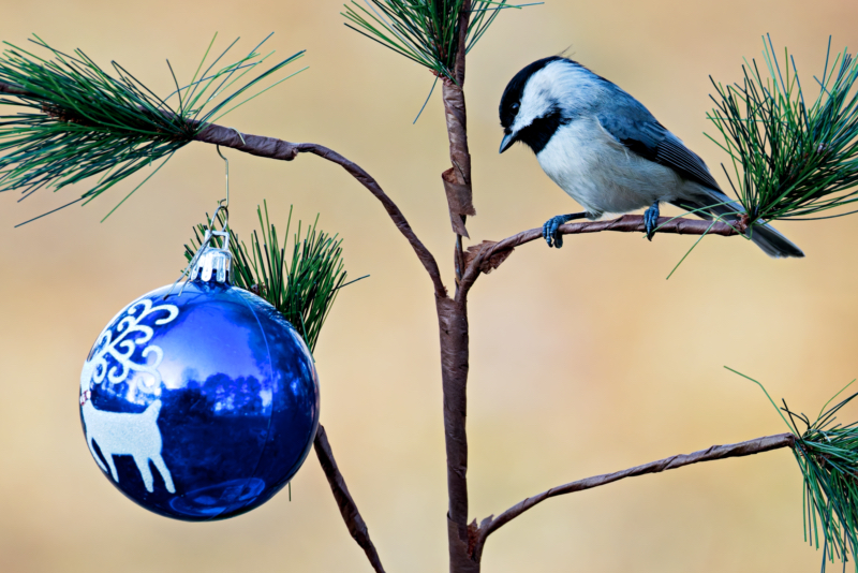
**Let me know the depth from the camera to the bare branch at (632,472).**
314mm.

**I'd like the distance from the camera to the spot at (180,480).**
273mm.

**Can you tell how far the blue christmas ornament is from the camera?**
270mm.

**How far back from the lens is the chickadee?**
367mm.

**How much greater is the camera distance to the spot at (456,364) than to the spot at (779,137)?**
57mm.

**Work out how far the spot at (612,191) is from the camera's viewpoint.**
370mm.

